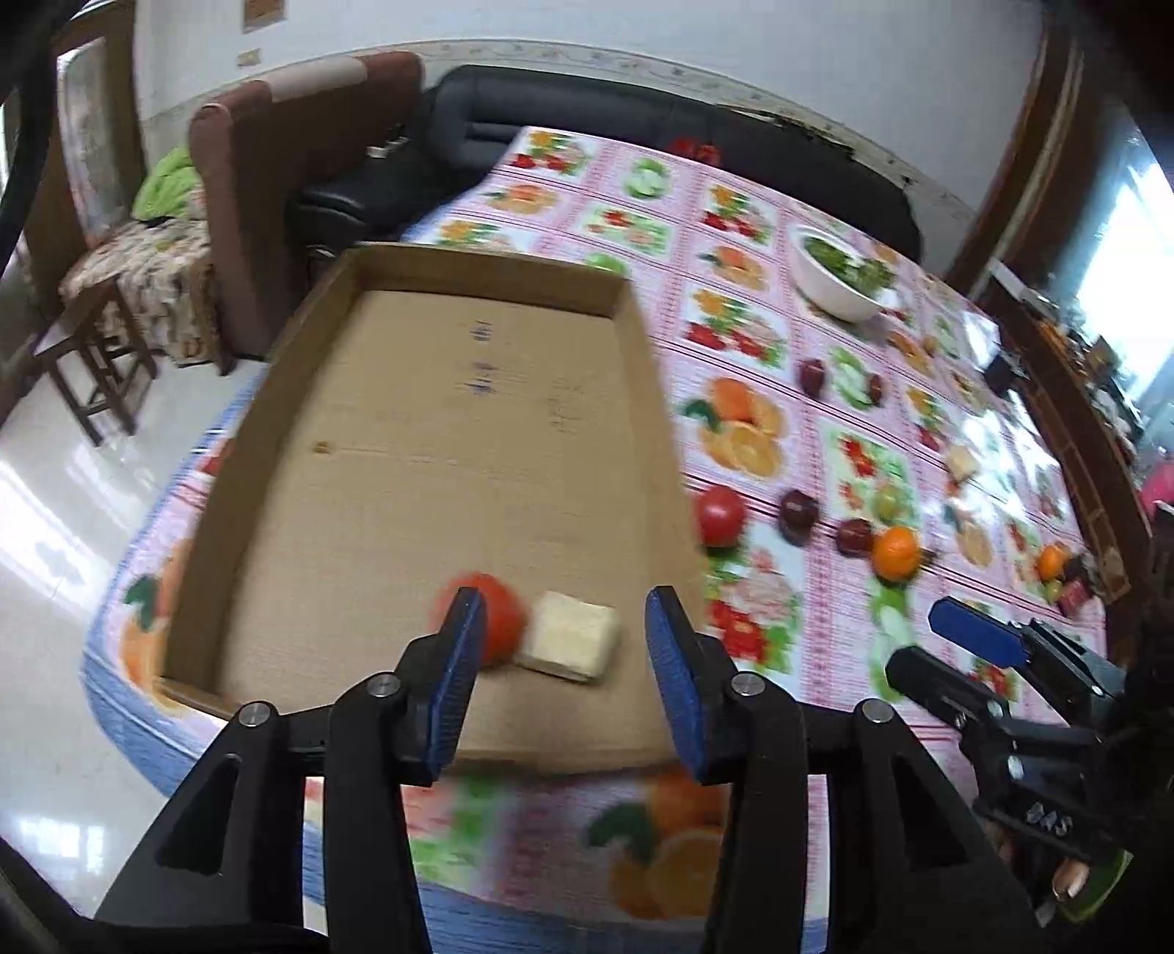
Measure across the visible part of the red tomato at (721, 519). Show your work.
Actual size ≈ 3.0 cm
Opposite edges: (714, 485), (728, 546)
Size in pixels = √((728 − 714)² + (546 − 485)²) = 63 px
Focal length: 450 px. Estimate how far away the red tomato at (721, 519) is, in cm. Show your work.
Depth = focal length × actual size / size in pixels = 450 × 3.0 / 63 = 21.4 cm
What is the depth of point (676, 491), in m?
0.191
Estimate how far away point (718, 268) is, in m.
0.392
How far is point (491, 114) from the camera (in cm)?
107.4
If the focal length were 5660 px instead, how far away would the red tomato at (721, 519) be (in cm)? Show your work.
Depth = focal length × actual size / size in pixels = 5660 × 3.0 / 63 = 269.5 cm
